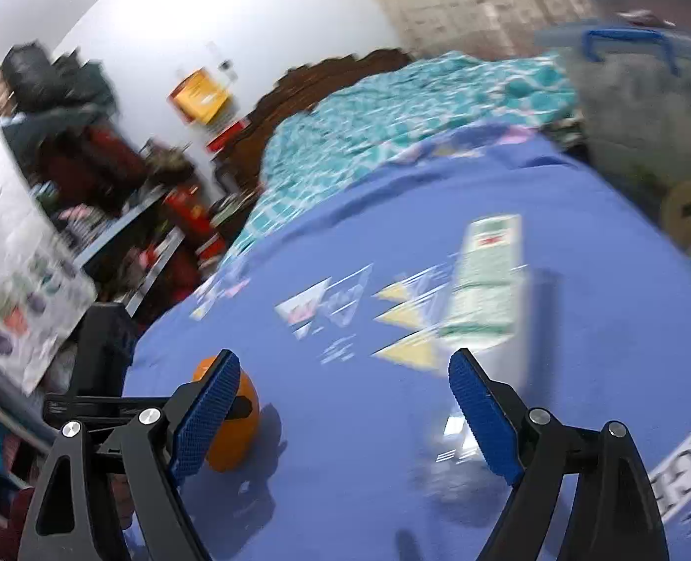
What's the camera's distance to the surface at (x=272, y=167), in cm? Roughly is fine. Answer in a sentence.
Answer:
Measured from the camera, the surface at (x=272, y=167) is 187 cm away.
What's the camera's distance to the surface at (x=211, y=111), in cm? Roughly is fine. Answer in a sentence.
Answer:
Measured from the camera, the surface at (x=211, y=111) is 193 cm away.
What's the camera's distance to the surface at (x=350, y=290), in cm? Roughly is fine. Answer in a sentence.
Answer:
Measured from the camera, the surface at (x=350, y=290) is 37 cm away.
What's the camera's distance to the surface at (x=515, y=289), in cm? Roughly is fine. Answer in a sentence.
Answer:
Measured from the camera, the surface at (x=515, y=289) is 16 cm away.
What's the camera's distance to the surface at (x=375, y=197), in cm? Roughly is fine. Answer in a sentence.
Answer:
Measured from the camera, the surface at (x=375, y=197) is 53 cm away.
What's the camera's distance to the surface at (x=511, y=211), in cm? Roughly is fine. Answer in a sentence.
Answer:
Measured from the camera, the surface at (x=511, y=211) is 31 cm away.
